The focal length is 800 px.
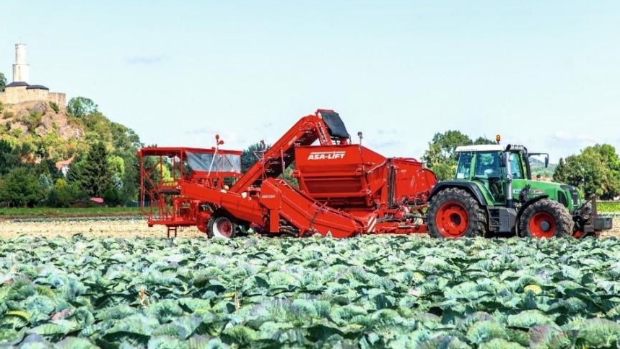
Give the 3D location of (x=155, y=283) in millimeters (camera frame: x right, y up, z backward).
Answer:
(-1750, -1235, -9086)

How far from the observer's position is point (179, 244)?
644 inches

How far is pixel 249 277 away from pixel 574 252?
6.45 meters

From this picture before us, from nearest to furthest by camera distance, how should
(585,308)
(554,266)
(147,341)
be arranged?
(147,341) < (585,308) < (554,266)

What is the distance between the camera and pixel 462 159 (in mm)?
18580

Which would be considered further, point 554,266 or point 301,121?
point 301,121

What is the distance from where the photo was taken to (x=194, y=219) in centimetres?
2183

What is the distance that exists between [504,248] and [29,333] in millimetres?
9525

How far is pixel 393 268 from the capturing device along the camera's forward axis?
32.7ft

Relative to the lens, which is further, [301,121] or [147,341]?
[301,121]

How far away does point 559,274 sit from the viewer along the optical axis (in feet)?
30.0

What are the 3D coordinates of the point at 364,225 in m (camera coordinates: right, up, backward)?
(1.29, -1.21, -19.14)

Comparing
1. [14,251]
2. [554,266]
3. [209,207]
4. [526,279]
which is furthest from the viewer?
[209,207]

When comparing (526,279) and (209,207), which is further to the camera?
(209,207)

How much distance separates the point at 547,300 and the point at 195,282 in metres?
3.84

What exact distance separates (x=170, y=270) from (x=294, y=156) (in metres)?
11.6

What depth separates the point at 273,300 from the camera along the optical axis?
6918mm

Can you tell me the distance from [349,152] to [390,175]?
1.16 meters

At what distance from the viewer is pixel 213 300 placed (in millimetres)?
7707

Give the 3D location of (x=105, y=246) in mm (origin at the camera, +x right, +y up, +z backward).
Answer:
(-4034, -1406, -15780)

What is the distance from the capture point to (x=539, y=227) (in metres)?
17.3

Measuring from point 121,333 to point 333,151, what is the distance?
1503cm

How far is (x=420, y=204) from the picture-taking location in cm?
2056
